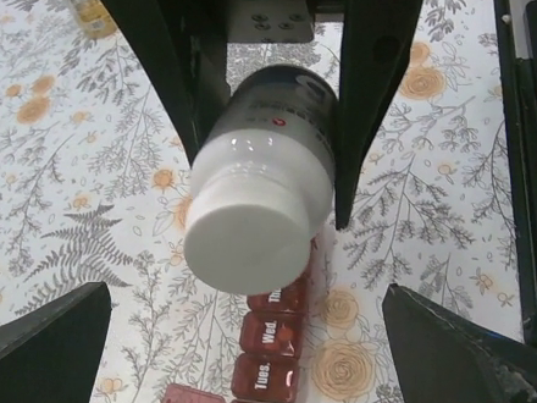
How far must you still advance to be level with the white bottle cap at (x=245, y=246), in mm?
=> 8 mm
